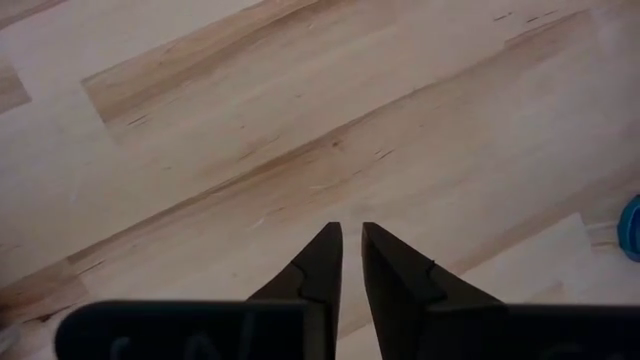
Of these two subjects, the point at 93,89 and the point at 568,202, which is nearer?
the point at 93,89

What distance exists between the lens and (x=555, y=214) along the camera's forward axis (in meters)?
0.254

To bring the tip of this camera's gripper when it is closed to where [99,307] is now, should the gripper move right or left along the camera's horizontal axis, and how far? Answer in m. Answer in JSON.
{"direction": "left", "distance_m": 0.035}

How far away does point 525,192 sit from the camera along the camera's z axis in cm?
24.7

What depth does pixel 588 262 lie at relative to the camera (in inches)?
10.42

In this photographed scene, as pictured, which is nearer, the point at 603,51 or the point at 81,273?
the point at 81,273

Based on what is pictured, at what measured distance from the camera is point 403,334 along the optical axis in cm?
6.7

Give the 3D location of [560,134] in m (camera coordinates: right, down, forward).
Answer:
(0.182, -0.038, 0.245)

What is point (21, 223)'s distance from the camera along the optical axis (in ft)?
0.637

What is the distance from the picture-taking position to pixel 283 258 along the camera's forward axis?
223 mm

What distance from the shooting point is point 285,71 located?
0.687 ft

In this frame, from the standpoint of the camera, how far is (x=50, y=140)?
193 mm

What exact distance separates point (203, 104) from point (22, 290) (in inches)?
6.31

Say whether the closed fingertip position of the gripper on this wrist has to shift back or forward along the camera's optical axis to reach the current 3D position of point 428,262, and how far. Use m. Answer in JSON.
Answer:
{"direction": "back", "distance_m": 0.034}

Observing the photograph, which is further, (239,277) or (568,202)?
(568,202)

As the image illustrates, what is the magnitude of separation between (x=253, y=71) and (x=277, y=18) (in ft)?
0.121

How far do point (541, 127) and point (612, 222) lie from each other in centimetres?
10.7

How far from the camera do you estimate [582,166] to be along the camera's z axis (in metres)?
0.252

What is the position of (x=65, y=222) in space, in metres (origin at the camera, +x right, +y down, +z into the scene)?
(-0.159, 0.024, 0.198)

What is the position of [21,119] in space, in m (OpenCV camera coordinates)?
(-0.178, -0.038, 0.190)

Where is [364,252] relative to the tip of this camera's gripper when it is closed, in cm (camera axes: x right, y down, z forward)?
(0.3, 0.2, -1.0)

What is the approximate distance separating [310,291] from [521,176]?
0.787 ft

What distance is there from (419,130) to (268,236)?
0.419 ft

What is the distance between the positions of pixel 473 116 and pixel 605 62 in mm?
115

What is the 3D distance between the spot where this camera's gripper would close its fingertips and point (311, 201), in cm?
11.3
